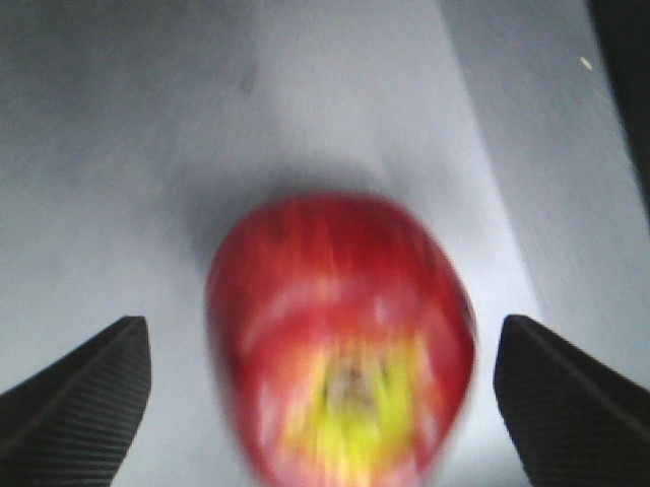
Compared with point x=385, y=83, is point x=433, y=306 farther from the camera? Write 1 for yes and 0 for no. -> 0
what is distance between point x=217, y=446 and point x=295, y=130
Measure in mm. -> 121 millimeters.
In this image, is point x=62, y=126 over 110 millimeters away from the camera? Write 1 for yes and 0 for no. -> 1
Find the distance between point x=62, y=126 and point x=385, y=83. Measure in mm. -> 110 millimeters.
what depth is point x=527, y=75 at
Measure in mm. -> 170 millimeters.
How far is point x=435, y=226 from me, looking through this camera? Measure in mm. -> 178 millimeters.
